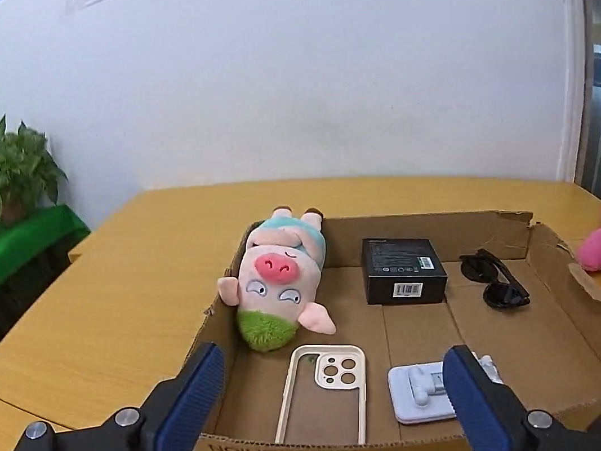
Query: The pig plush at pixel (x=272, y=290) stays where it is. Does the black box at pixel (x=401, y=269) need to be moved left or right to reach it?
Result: left
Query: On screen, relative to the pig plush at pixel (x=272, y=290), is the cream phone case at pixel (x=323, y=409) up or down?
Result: down
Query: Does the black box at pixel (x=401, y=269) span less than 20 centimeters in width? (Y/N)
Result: Y
